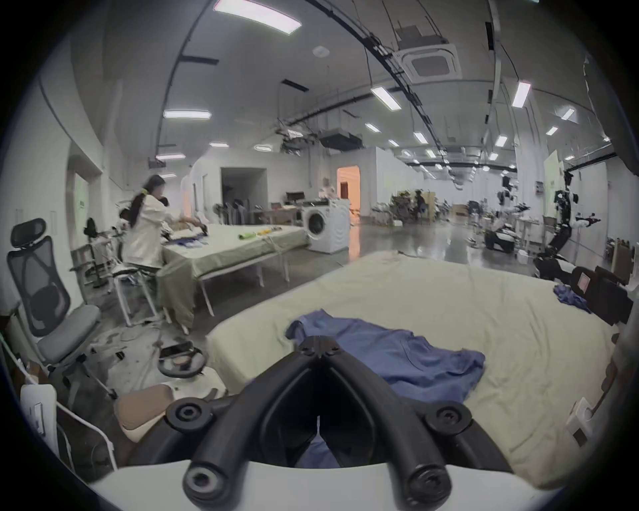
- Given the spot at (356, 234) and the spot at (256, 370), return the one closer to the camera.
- The spot at (256, 370).
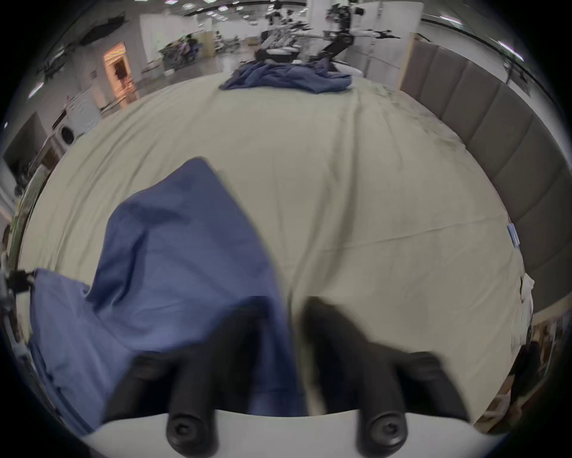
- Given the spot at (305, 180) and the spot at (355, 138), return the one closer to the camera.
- The spot at (305, 180).
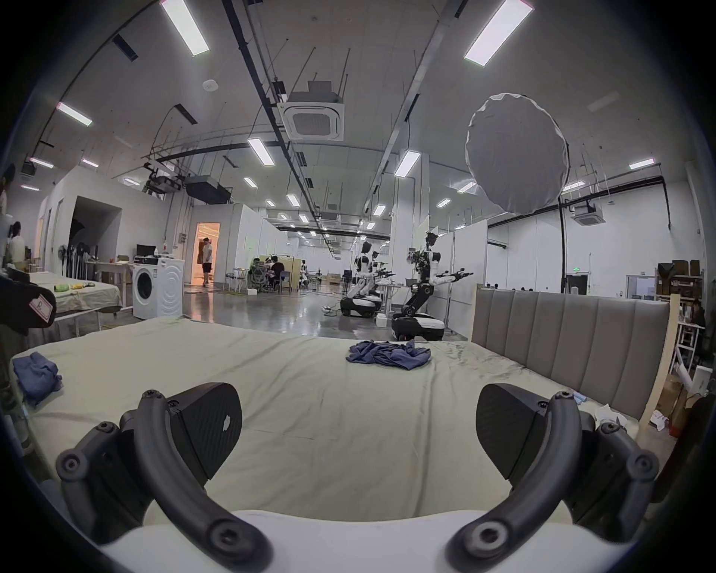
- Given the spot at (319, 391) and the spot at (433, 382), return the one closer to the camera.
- The spot at (319, 391).
